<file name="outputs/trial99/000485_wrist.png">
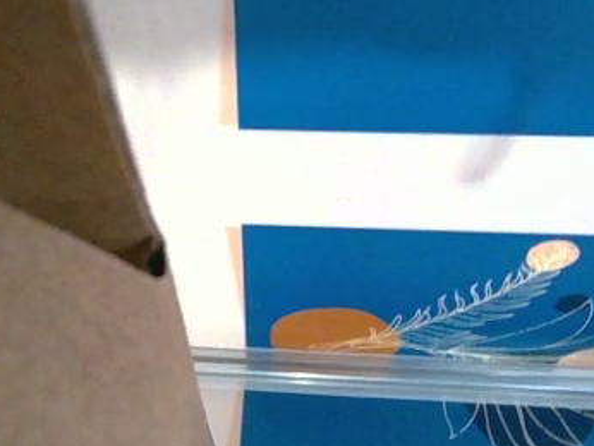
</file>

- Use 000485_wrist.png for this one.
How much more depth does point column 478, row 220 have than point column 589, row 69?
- 133 millimeters
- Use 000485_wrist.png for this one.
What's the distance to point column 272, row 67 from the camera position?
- 531 millimeters
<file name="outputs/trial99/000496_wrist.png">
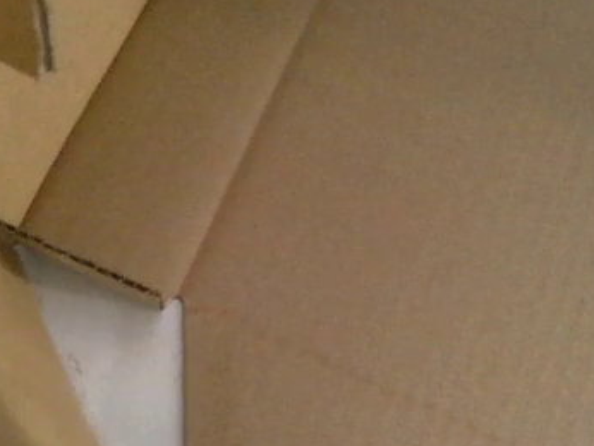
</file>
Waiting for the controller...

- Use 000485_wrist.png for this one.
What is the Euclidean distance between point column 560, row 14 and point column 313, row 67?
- 173 millimeters
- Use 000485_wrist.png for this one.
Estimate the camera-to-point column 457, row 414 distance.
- 866 millimeters
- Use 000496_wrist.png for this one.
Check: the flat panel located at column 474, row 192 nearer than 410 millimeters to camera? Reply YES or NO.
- YES
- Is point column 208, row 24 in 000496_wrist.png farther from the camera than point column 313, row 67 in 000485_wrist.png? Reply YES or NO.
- NO
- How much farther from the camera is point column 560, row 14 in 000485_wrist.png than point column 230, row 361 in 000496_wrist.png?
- 309 millimeters
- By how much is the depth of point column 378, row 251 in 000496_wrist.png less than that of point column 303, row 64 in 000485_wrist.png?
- 313 millimeters
